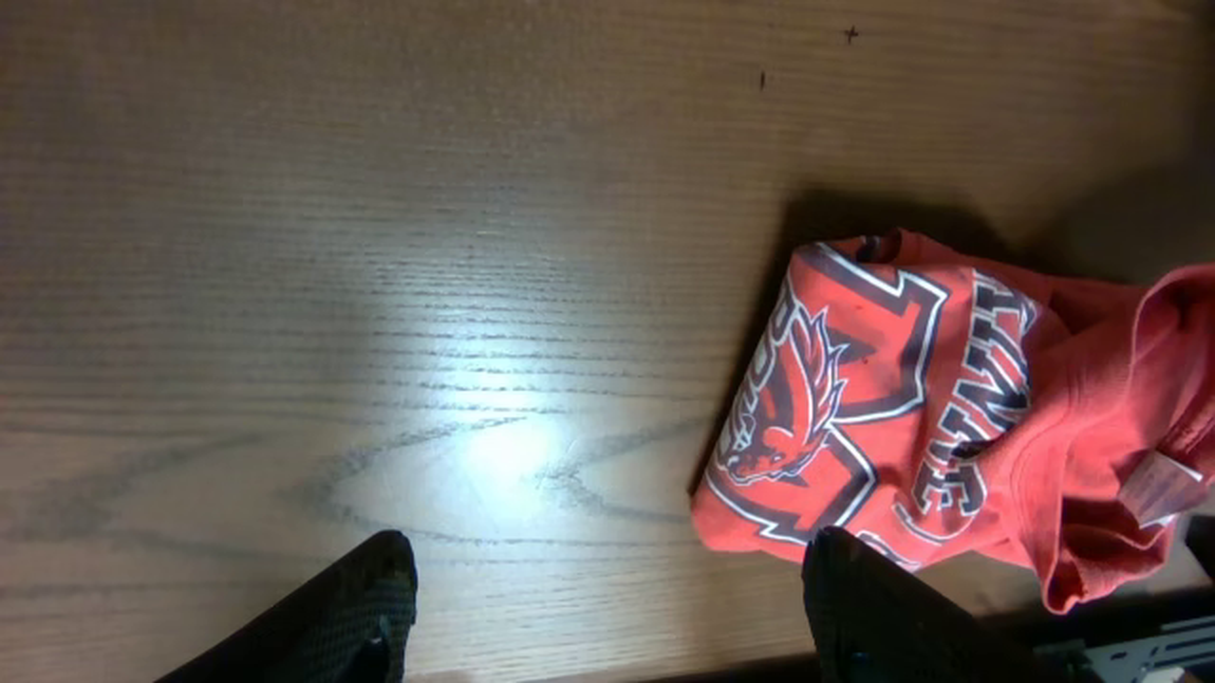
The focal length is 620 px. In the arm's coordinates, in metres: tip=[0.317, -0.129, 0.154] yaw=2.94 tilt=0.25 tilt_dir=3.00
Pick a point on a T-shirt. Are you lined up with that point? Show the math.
T-shirt: at (969, 389)
Where the gripper would land: (506, 252)
Offset right in the picture ≈ 0.184 m
Offset up in the picture ≈ -0.054 m
Picture right, in the arm's axes = (cos(yaw), sin(yaw)) = (cos(2.94), sin(2.94)) = (-0.980, 0.200)
Picture up, in the arm's axes = (-sin(yaw), cos(yaw)) = (-0.200, -0.980)
Move = offset right * picture right + offset up * picture up = 0.184 * (-0.980, 0.200) + (-0.054) * (-0.200, -0.980) = (-0.170, 0.090) m
Target = tip + move = (0.317, -0.129) + (-0.170, 0.090) = (0.147, -0.039) m
Length of the move = sqrt((-0.170)^2 + 0.090^2) = 0.192 m
Lined up (within 0.02 m)? 0.192 >= 0.02, so no
